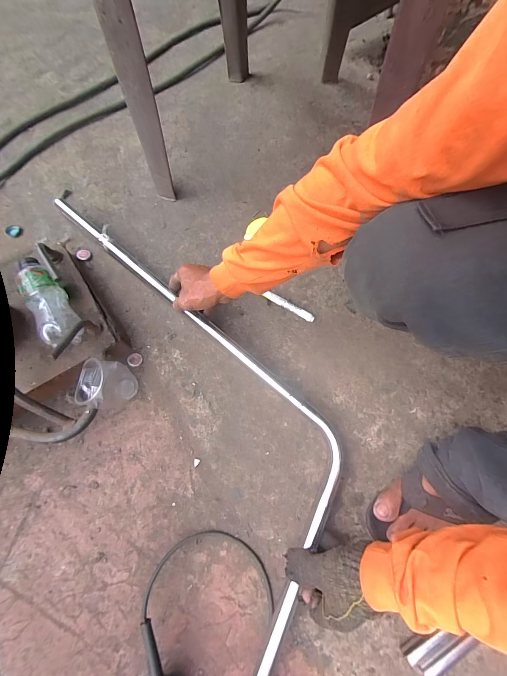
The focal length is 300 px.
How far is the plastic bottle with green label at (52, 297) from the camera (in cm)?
47.4
